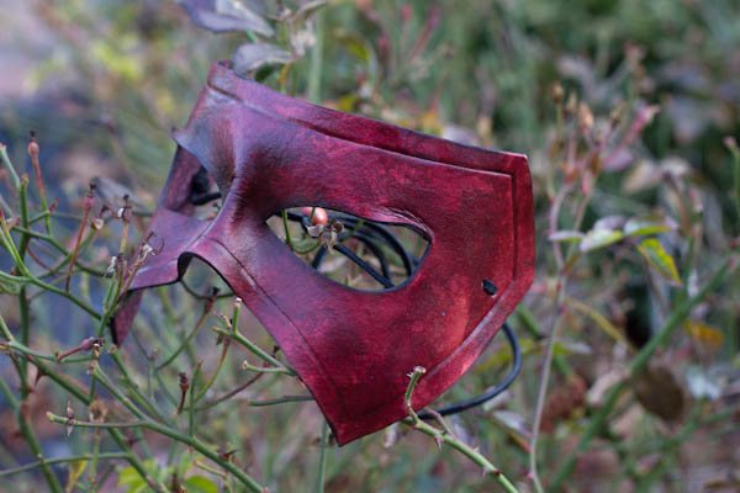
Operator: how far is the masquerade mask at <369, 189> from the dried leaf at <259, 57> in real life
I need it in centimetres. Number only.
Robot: 8.9
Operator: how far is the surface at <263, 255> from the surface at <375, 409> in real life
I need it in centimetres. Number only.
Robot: 7.0
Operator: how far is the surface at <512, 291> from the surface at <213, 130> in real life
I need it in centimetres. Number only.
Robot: 13.2
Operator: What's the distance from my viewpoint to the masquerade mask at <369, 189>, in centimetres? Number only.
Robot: 36.9
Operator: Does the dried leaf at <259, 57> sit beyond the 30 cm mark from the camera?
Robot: Yes
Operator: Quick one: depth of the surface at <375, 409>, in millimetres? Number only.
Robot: 380
